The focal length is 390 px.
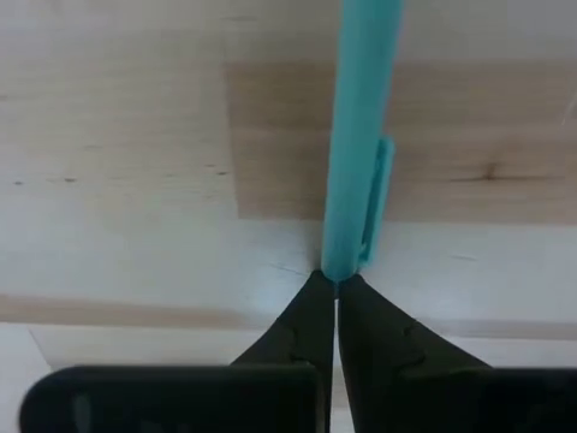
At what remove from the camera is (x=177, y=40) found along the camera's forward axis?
0.069 m

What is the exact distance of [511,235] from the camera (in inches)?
3.49

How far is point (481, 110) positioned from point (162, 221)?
69mm

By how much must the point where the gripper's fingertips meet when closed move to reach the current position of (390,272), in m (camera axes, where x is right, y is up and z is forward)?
(0.012, 0.005, -0.012)

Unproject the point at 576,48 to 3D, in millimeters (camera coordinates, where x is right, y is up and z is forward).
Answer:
(50, 29, 66)

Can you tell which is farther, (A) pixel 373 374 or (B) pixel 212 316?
(B) pixel 212 316

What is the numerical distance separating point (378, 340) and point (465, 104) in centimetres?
4.7

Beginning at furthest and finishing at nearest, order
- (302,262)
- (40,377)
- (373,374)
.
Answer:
1. (40,377)
2. (302,262)
3. (373,374)

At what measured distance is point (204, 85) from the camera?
7.3 cm

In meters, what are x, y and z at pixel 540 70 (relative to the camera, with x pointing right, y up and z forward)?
(0.045, 0.026, 0.069)

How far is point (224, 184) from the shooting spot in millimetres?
80

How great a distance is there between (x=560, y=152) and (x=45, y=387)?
92 millimetres

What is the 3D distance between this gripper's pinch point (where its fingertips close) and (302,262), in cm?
2.2

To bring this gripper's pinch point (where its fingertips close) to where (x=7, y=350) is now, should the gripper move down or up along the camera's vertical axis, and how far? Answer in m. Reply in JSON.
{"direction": "down", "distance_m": 0.020}

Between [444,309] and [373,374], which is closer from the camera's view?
[373,374]

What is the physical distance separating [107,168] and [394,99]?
6.0cm

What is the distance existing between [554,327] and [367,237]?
62mm

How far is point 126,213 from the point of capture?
85 millimetres

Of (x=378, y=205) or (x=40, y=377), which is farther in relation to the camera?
(x=40, y=377)

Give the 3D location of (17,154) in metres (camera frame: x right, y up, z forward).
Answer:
(-0.057, 0.013, 0.083)

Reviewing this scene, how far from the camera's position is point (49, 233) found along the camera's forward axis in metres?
0.089

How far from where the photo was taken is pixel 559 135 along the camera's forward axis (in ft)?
0.246

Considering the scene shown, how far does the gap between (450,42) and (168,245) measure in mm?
70

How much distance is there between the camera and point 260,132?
7.8cm

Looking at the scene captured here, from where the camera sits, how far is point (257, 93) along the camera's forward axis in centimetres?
7.4

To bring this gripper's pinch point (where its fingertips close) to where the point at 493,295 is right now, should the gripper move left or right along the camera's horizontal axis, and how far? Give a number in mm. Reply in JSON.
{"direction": "right", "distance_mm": 40}

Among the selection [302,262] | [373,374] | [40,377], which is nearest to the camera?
[373,374]
